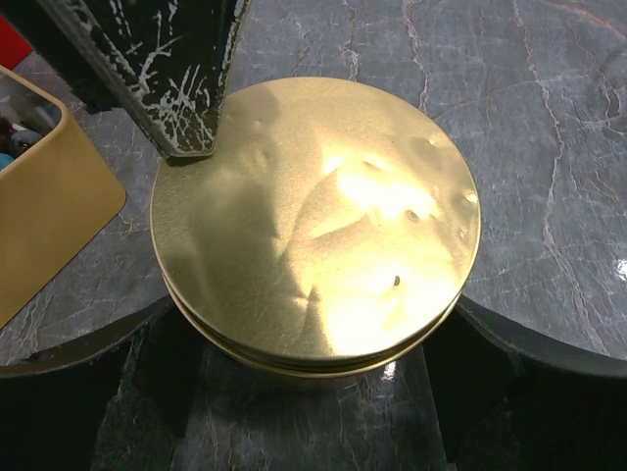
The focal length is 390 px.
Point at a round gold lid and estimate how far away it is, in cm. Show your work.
Pixel: (320, 240)
Edges: (151, 219), (479, 219)
Size in pixels = 479 - 151 = 328 px
Physical size ≈ 7.9 cm
Distance = focal length * physical size / size in pixels = 390 * 7.9 / 328 = 9.4 cm
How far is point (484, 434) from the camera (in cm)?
9.1
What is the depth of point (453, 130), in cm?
19.7
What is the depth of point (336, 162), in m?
0.099
